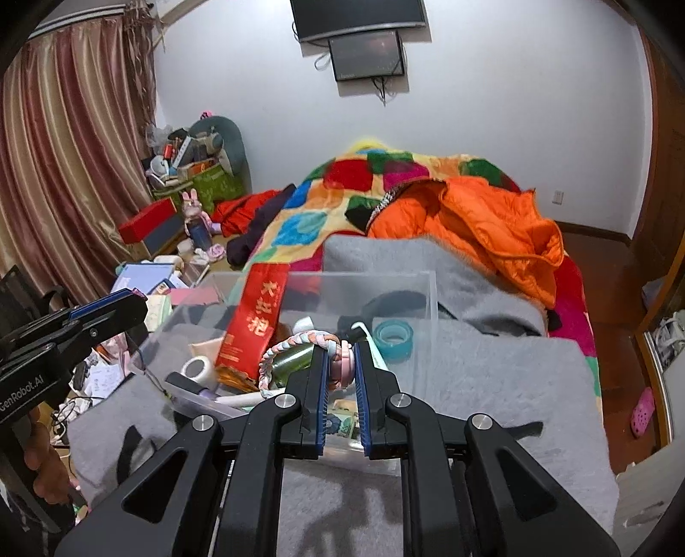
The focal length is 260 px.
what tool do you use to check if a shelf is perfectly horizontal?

a spirit level

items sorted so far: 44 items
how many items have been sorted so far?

44 items have been sorted so far.

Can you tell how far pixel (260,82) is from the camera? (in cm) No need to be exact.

132cm

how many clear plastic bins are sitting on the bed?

just one

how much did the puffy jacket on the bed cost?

i can't tell its price from a photo.

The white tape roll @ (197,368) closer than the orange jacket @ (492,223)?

yep

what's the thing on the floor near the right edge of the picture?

it's a pink shoe, like a slipper or clog.

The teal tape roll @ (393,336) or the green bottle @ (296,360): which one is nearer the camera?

the green bottle

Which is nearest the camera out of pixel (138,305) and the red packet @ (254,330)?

pixel (138,305)

